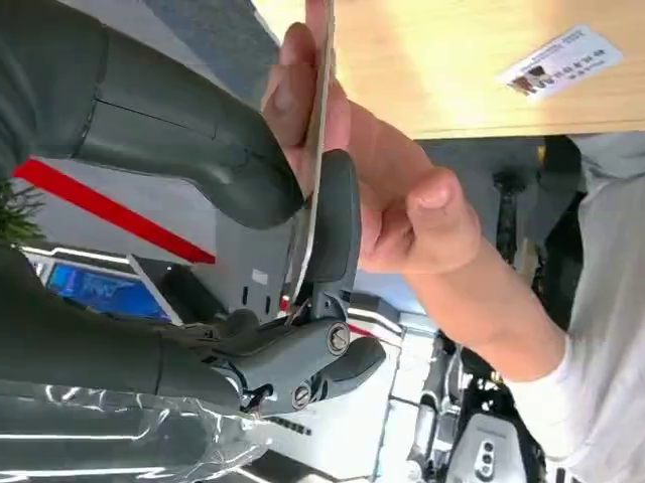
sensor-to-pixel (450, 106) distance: 18.5 in.
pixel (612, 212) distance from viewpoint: 28.6 in.
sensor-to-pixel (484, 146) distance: 73.3 in.
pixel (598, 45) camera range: 14.1 in.
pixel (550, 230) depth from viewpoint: 33.1 in.
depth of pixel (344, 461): 209.6 in.
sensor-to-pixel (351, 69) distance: 17.6 in.
